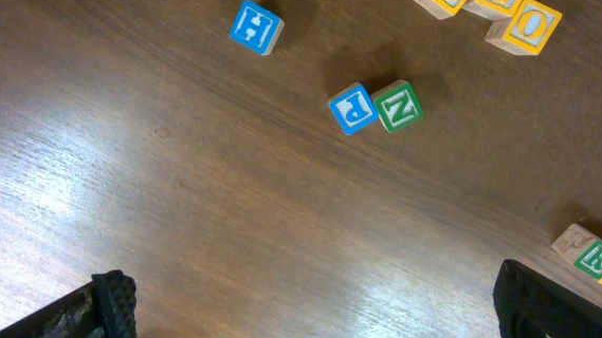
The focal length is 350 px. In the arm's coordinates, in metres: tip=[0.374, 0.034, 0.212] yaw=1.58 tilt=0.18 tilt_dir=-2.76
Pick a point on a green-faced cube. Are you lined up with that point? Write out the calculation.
Green-faced cube: pixel (396, 102)
Where the gripper would land: (319, 134)
Gap right in the picture ~ 0.059 m
Gap up in the picture ~ 0.032 m
Picture right, in the arm's axes = (cos(yaw), sin(yaw)) = (cos(1.58), sin(1.58)) = (-0.009, 1.000)
Picture up, in the arm's axes = (-sin(yaw), cos(yaw)) = (-1.000, -0.009)
Move = gap right * picture right + gap up * picture up = 0.059 * (-0.009, 1.000) + 0.032 * (-1.000, -0.009) = (-0.033, 0.059) m
Goal = tip + move = (0.374, 0.034) + (-0.033, 0.059) = (0.341, 0.093) m
Length of the move = sqrt((-0.033)**2 + 0.059**2) = 0.068 m
Lined up (within 0.02 m)? 0.068 >= 0.02, so no
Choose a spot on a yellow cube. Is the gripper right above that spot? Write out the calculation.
Yellow cube: pixel (518, 34)
Where the gripper would land: (319, 134)
Gap right in the picture ~ 0.142 m
Gap up in the picture ~ 0.083 m
Picture right, in the arm's axes = (cos(yaw), sin(yaw)) = (cos(1.58), sin(1.58)) = (-0.009, 1.000)
Picture up, in the arm's axes = (-sin(yaw), cos(yaw)) = (-1.000, -0.009)
Move = gap right * picture right + gap up * picture up = 0.142 * (-0.009, 1.000) + 0.083 * (-1.000, -0.009) = (-0.084, 0.141) m
Goal = tip + move = (0.374, 0.034) + (-0.084, 0.141) = (0.290, 0.175) m
Length of the move = sqrt((-0.084)**2 + 0.141**2) = 0.164 m
Lined up (within 0.02 m)? 0.164 >= 0.02, so no
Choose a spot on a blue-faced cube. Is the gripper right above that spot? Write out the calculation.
Blue-faced cube: pixel (257, 24)
Where the gripper would land: (319, 134)
Gap right in the picture ~ -0.047 m
Gap up in the picture ~ 0.088 m
Picture right, in the arm's axes = (cos(yaw), sin(yaw)) = (cos(1.58), sin(1.58)) = (-0.009, 1.000)
Picture up, in the arm's axes = (-sin(yaw), cos(yaw)) = (-1.000, -0.009)
Move = gap right * picture right + gap up * picture up = -0.047 * (-0.009, 1.000) + 0.088 * (-1.000, -0.009) = (-0.088, -0.048) m
Goal = tip + move = (0.374, 0.034) + (-0.088, -0.048) = (0.286, -0.014) m
Length of the move = sqrt((-0.088)**2 + (-0.048)**2) = 0.100 m
Lined up (within 0.02 m)? 0.100 >= 0.02, so no
